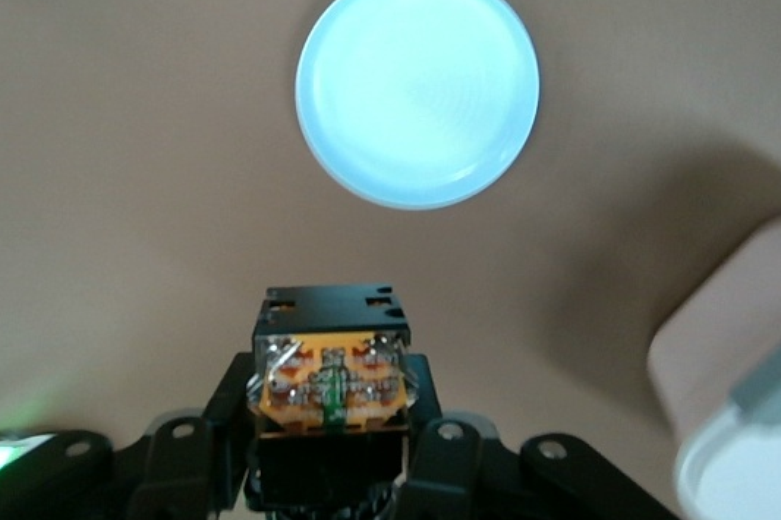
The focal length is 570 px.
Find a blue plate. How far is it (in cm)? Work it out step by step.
Location: (416, 90)
Edge pixels: (303, 50), (533, 126)
Apparent span = sqrt((533 - 303)**2 + (126 - 50)**2) = 242 px
Physical span ~ 18.6 cm
Depth = focal length * physical span / apparent span = 570 * 18.6 / 242 = 43.8 cm
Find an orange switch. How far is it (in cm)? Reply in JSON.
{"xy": [331, 371], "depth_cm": 12.6}
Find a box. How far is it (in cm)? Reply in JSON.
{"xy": [755, 403], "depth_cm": 35.2}
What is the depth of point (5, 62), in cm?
47.5
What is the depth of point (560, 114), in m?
0.451
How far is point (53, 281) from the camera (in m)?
0.552
